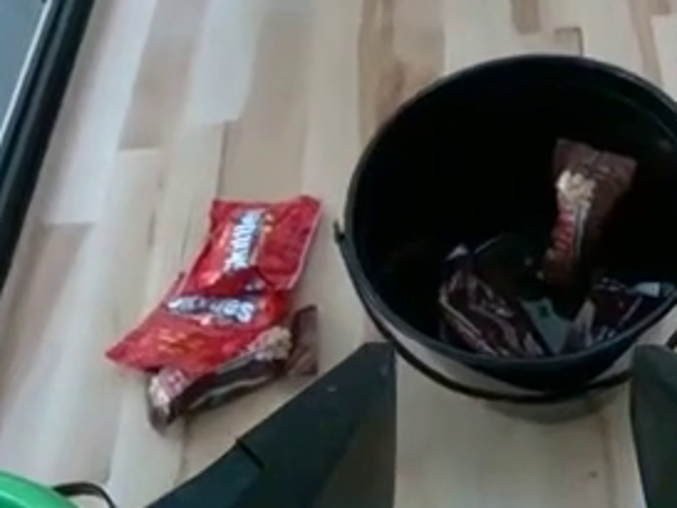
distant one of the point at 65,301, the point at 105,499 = The point at 65,301
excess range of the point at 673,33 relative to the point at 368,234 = 13.5 cm
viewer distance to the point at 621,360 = 28.0 cm
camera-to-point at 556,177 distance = 37.3 cm
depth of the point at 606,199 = 36.0 cm
